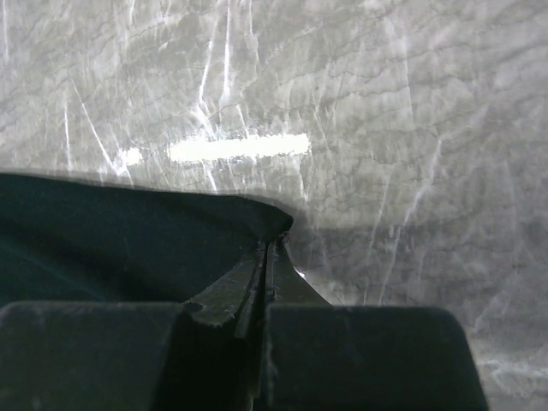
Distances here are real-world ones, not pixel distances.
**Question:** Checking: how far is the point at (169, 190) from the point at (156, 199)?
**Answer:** 1 centimetre.

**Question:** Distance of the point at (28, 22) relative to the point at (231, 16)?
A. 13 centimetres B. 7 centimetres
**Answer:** A. 13 centimetres

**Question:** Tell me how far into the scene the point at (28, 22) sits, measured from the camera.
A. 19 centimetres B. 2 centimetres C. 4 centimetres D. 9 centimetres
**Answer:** A. 19 centimetres

